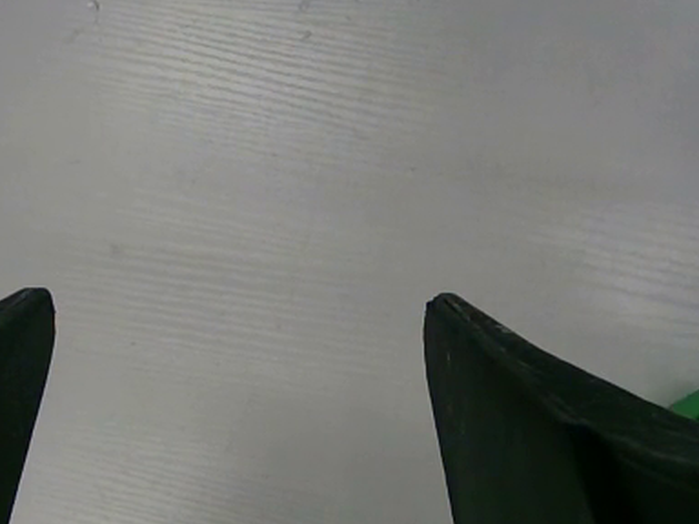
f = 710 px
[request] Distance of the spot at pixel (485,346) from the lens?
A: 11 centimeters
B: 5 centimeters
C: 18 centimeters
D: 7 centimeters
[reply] A
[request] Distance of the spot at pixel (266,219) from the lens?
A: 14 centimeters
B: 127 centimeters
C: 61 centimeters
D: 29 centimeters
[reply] D
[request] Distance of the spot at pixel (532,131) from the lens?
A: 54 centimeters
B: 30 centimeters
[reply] B
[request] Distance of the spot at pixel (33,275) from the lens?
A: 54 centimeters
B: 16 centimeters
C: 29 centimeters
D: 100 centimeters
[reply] C
